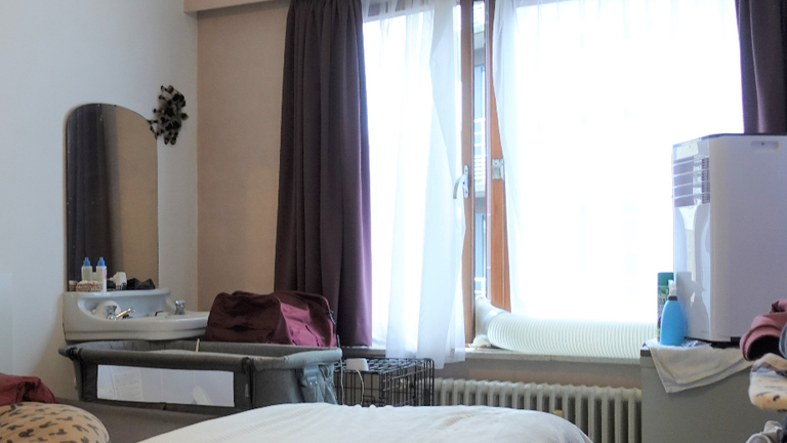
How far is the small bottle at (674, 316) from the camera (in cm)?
318.8
